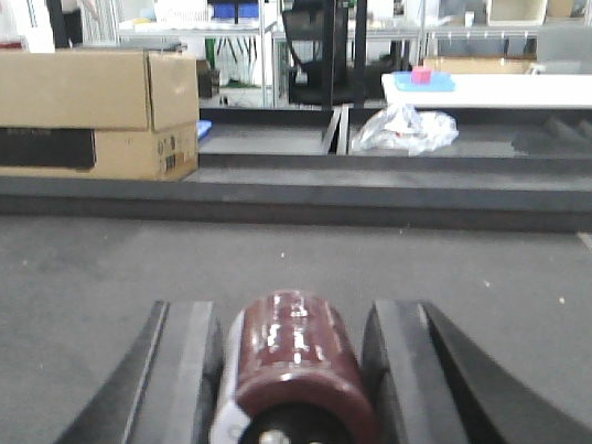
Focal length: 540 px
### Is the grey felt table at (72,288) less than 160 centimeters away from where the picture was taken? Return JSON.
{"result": true}

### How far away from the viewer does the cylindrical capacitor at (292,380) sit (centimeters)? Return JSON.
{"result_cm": 8.7}

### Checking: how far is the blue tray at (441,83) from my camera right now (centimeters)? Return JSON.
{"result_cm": 212.0}

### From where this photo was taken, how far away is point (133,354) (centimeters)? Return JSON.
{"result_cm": 9.5}

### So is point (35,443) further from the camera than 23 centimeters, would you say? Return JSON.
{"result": true}

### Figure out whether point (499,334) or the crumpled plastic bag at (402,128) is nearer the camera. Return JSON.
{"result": "point (499,334)"}

